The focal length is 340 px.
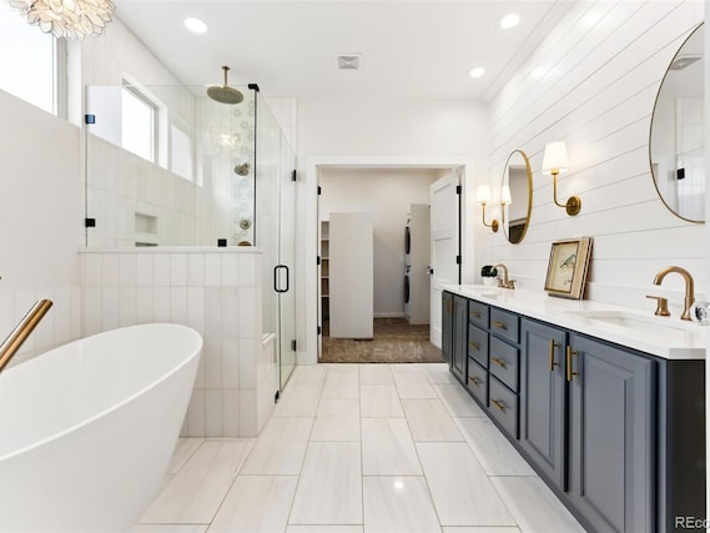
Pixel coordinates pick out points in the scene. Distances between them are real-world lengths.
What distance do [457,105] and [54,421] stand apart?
13.2ft

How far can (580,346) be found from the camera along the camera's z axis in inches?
51.4

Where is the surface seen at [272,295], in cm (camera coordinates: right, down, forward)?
(-65, 23, 272)

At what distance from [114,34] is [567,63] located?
3.19m

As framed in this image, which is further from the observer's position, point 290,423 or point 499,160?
point 499,160

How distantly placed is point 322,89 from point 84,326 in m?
2.84

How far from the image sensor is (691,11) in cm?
142

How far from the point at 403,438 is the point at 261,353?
3.38 ft

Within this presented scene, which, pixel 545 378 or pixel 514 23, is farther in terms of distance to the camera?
pixel 514 23

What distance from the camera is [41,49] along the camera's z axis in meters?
2.04

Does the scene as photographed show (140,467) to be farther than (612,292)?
No

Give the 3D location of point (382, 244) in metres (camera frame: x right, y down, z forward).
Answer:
(0.52, -0.43, 6.48)

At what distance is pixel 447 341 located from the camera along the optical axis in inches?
123

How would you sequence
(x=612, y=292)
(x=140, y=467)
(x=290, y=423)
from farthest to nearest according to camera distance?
1. (x=290, y=423)
2. (x=612, y=292)
3. (x=140, y=467)

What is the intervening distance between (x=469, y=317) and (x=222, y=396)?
1750 mm

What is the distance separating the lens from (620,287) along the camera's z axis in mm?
1783

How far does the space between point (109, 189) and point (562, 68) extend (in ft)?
10.4

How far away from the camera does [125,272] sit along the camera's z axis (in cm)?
213

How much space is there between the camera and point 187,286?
211cm

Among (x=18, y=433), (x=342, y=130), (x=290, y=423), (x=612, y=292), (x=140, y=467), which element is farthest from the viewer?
(x=342, y=130)

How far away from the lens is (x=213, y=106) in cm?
262

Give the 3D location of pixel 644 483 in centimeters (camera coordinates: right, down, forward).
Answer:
(84, 63, 100)

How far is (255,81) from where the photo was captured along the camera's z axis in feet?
11.0
